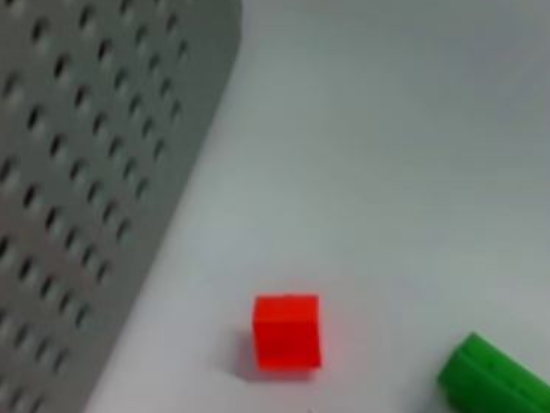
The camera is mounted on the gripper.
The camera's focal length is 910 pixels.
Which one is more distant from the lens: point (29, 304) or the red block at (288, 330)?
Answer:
The red block at (288, 330)
